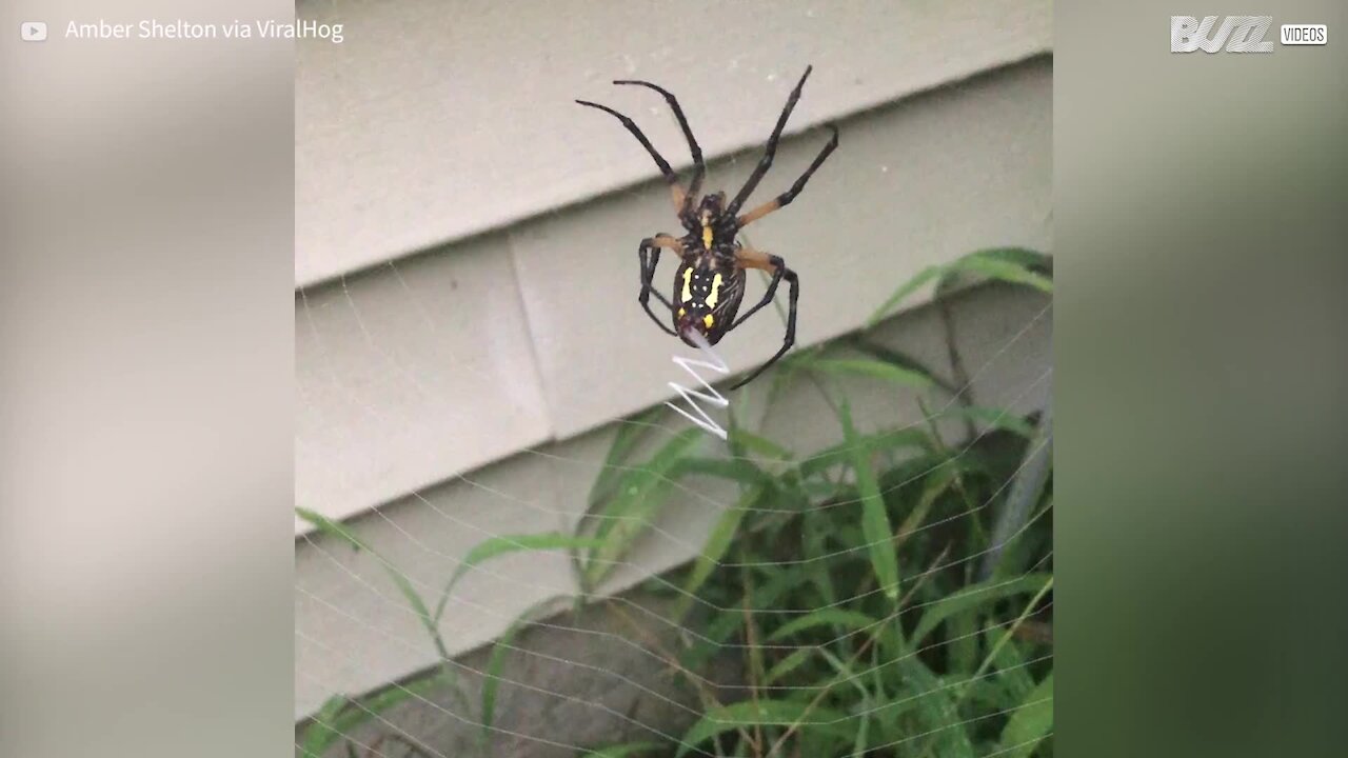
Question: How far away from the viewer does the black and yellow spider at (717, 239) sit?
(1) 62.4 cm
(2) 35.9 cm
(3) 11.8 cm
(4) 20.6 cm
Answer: (4) 20.6 cm

